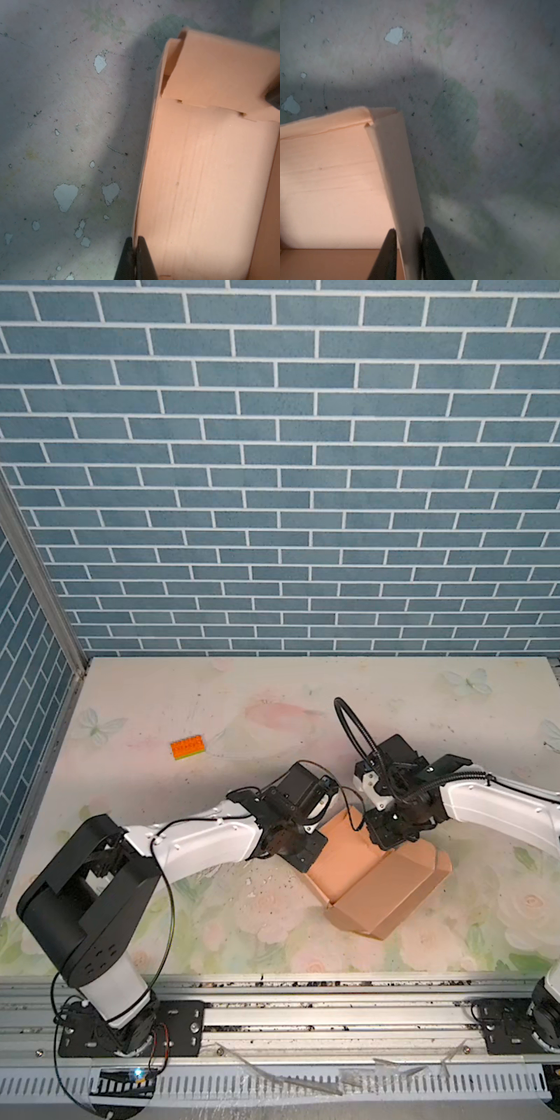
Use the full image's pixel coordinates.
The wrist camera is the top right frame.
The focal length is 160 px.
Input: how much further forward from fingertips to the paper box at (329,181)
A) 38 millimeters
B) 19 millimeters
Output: A)
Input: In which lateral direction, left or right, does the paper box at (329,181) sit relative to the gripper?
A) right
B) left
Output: B)
